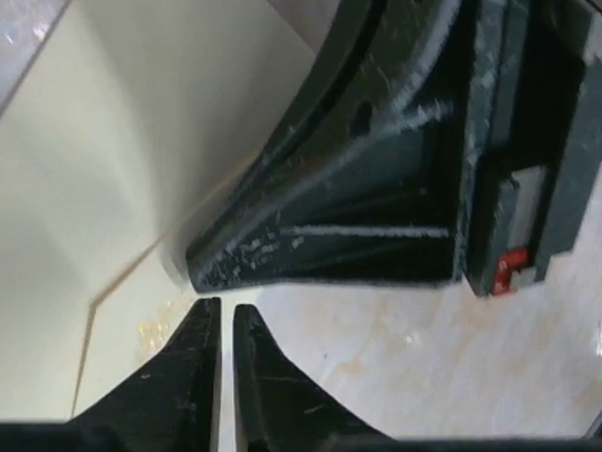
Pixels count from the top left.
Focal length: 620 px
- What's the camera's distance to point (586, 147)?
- 142 millimeters
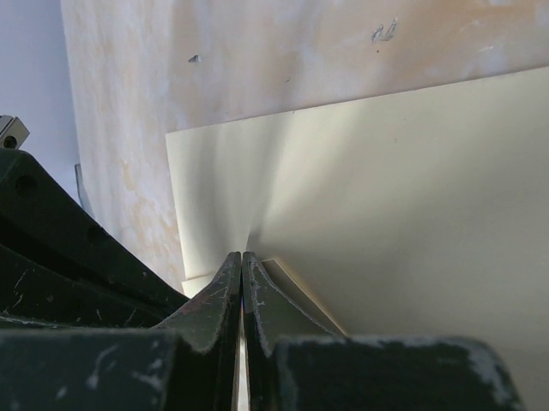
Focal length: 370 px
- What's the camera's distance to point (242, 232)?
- 159 millimeters
